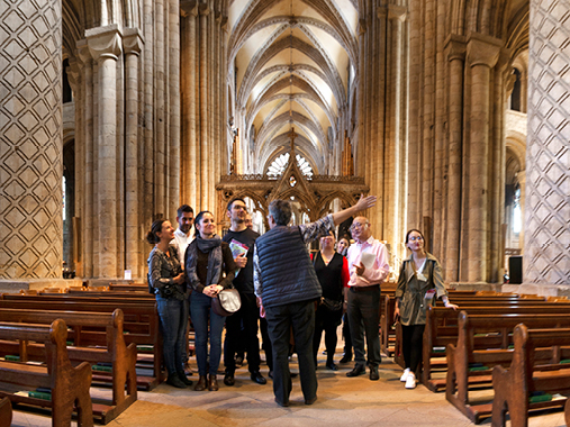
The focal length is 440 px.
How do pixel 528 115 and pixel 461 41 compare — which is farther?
pixel 461 41

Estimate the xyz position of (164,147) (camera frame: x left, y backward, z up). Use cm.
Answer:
(349, -1284, 191)

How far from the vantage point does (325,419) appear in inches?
124

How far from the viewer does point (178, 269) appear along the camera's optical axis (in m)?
3.99

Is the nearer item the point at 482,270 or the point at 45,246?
the point at 45,246

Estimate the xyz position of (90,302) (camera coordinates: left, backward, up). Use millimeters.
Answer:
(1976, -4489, -908)

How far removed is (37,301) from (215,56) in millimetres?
18783

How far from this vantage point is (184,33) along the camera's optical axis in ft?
60.5

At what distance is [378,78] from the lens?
1994 centimetres

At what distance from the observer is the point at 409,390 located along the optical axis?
155 inches

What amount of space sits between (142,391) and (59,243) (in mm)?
3567

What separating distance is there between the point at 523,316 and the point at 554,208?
137 inches

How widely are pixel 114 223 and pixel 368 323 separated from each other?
317 inches

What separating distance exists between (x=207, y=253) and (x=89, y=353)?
1.22 m

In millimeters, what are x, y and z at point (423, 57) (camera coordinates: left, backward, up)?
(-4105, -13188, 4622)

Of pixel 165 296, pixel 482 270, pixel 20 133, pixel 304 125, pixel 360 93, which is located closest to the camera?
pixel 165 296

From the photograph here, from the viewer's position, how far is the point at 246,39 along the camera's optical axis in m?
30.9

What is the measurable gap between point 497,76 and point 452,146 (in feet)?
8.04

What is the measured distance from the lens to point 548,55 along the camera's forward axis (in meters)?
6.53

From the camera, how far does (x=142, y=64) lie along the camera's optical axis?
11620mm

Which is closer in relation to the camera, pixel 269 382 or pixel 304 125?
pixel 269 382

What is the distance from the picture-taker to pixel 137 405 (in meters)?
3.40

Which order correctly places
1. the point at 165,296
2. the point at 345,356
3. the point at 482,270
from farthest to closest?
1. the point at 482,270
2. the point at 345,356
3. the point at 165,296
